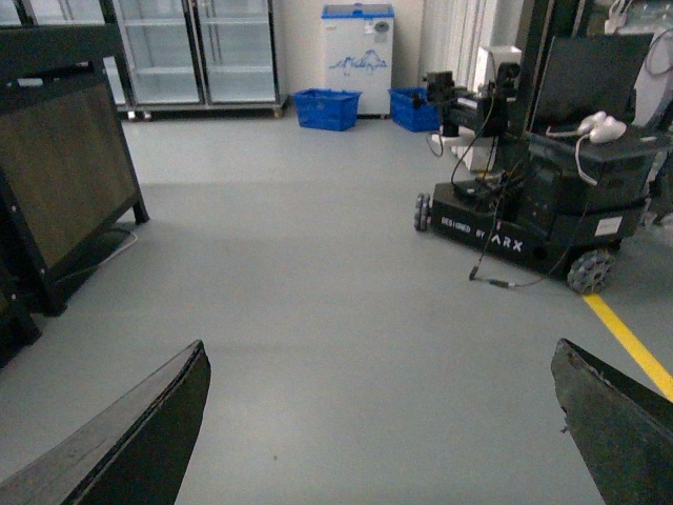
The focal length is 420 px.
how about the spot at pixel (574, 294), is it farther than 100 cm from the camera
yes
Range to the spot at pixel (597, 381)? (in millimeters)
82 mm
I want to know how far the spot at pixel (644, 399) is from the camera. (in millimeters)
76 mm
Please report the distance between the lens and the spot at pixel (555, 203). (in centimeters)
121.7 cm
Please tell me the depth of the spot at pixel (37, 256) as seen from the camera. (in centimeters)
119.8 cm
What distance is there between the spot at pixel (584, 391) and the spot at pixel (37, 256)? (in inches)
56.7 in
